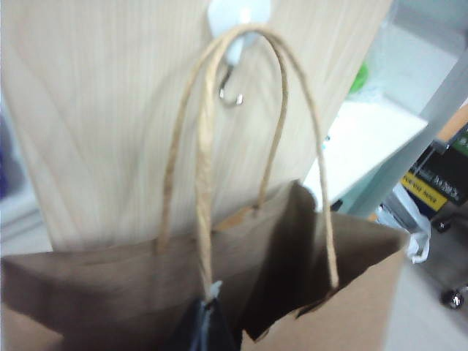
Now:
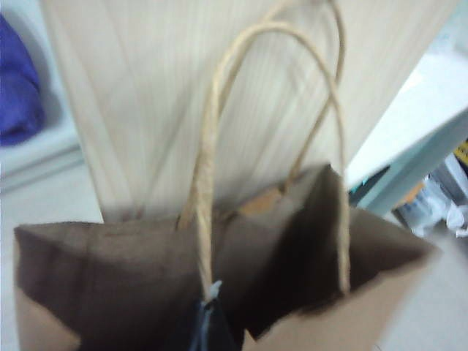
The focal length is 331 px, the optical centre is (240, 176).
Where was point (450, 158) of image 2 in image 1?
[399, 187]
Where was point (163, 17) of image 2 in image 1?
[111, 130]
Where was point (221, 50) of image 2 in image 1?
[160, 144]
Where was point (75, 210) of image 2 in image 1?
hidden
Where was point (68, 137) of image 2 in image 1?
[29, 203]
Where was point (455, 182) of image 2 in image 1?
[406, 211]
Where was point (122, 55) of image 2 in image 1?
[80, 158]
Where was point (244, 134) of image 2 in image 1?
[187, 199]
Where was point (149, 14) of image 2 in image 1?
[100, 130]
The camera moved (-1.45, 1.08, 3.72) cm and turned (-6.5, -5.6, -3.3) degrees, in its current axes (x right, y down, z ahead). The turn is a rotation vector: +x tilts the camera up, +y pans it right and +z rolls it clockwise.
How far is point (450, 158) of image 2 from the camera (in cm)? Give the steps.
In image 1: (399, 187)
Lens distortion: small
Corrected for the turn = (399, 187) rotated by (6.5, 5.6, 3.3) degrees = (441, 160)
Parallax in x = 441 - 450 = -9 px, too small to triangulate
Depth: about 139.4 cm
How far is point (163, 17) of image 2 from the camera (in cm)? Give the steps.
In image 1: (111, 130)
Lens distortion: small
Corrected for the turn = (111, 130) rotated by (6.5, 5.6, 3.3) degrees = (148, 87)
Parallax in y = 87 - 17 = 70 px
Pixels from centre = 87 - 176 = -89 px
Depth = (focal length * move down - pixels from centre * move ahead) / parallax = (331 * 1.08 - (-89) * 3.72) / 70 = (357.48 - (-331.08)) / 70 = 688.56 / 70 = 9.8 cm
